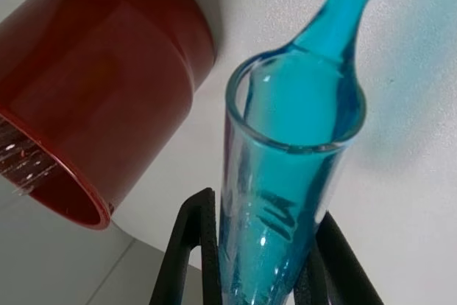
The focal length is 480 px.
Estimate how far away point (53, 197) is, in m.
0.222
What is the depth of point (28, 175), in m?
0.215
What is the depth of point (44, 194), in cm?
22.3
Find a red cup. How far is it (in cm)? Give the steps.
Position in the image: (88, 69)
Edges: (14, 10), (166, 141)
Size in the image = sqrt((166 - 14)^2 + (141 - 10)^2) = 201 px
Physical size ≈ 7.4 cm
Depth = focal length * physical size / size in the image = 480 * 7.4 / 201 = 17.7 cm
